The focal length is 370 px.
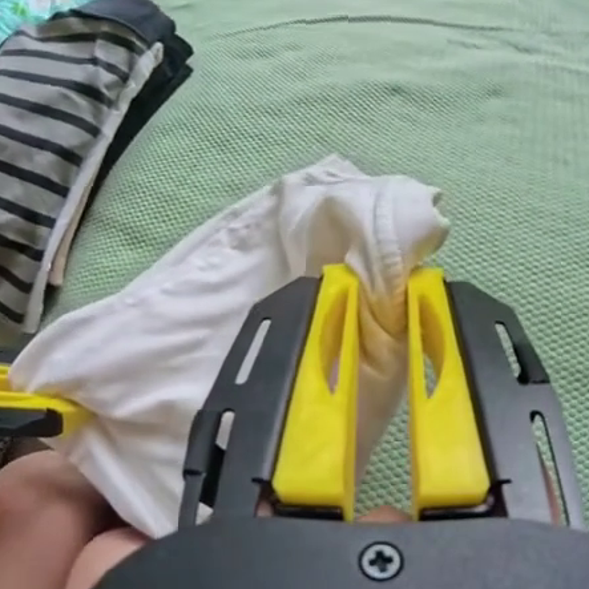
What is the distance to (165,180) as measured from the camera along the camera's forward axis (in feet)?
1.494

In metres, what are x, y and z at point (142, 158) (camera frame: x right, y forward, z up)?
(-0.215, 0.483, 0.179)

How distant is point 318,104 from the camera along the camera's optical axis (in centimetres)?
45.6

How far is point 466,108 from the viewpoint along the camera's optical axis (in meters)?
0.408

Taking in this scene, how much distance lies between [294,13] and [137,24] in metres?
0.355

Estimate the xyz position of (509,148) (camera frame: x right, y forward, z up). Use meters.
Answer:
(0.247, 0.366, 0.176)

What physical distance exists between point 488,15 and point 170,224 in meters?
0.711

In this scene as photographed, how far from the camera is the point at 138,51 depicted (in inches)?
15.74

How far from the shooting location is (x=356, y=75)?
0.467 metres

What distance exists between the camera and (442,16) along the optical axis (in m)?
0.550

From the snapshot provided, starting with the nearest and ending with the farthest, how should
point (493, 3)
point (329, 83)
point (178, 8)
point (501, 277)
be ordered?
point (501, 277) → point (329, 83) → point (493, 3) → point (178, 8)

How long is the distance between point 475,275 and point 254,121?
1.126ft

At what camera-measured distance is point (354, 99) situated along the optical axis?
446 millimetres

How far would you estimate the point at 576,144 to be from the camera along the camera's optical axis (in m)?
0.347

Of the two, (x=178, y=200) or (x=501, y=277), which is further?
(x=178, y=200)

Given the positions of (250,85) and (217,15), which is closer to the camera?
(250,85)

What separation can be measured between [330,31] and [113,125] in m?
0.388

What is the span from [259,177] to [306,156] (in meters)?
0.060

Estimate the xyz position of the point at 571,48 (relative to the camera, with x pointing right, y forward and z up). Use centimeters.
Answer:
(48.0, 45.8, 46.4)

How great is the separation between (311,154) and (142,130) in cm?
27.2

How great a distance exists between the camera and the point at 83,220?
1.545 feet

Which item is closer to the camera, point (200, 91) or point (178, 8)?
point (200, 91)

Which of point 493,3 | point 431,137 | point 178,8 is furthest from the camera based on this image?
point 178,8
